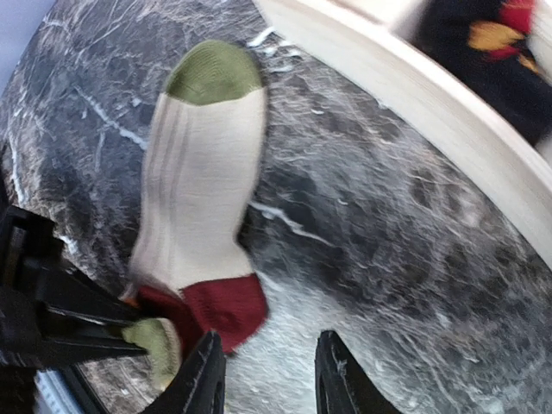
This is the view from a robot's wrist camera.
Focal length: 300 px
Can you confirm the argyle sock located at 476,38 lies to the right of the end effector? yes
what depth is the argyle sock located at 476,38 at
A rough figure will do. 9 centimetres
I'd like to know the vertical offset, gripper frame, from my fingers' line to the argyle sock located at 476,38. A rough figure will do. up: 11 centimetres
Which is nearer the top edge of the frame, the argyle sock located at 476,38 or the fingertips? the argyle sock located at 476,38
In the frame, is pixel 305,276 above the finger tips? yes
